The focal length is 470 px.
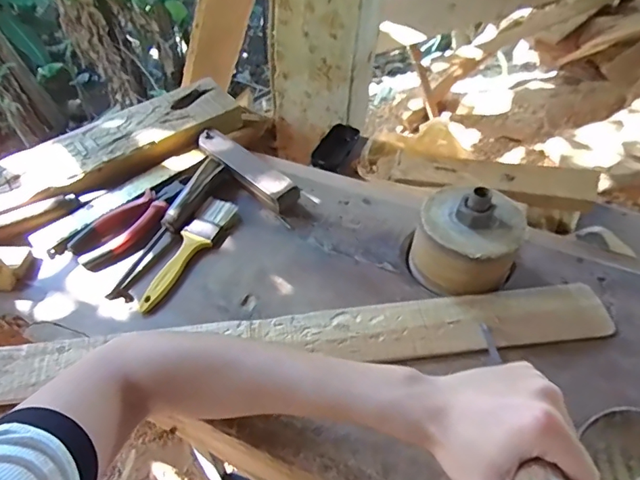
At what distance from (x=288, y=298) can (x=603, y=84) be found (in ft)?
6.861

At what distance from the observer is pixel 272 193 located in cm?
59.5

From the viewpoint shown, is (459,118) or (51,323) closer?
(51,323)

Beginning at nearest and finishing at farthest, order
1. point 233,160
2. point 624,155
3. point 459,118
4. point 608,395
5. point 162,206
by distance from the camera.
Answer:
point 608,395, point 162,206, point 233,160, point 624,155, point 459,118

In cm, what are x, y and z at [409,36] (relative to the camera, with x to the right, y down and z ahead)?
(32.3, -77.0, 183.4)

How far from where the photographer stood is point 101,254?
21.73 inches

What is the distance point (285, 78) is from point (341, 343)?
1.802 ft

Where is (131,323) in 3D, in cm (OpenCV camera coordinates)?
(-21.4, 9.3, 49.8)

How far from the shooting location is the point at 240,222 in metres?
0.600

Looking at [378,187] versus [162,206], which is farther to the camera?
[378,187]

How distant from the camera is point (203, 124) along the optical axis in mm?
677

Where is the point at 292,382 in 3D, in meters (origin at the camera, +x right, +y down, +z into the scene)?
(-0.024, 0.115, 0.376)

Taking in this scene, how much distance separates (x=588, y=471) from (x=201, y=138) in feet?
1.895

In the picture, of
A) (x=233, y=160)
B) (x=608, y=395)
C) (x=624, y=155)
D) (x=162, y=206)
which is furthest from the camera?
(x=624, y=155)

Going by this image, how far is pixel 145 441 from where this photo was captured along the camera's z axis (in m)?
1.131

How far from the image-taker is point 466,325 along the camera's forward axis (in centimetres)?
49.7

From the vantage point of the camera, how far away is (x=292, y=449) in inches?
16.70

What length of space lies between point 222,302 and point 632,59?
2123 mm

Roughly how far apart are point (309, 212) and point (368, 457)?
0.991ft

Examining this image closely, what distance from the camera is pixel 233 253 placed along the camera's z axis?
563 millimetres

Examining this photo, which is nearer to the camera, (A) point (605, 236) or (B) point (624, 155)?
(A) point (605, 236)

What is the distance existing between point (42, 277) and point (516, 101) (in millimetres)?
2137

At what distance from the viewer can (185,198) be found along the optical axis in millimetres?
595
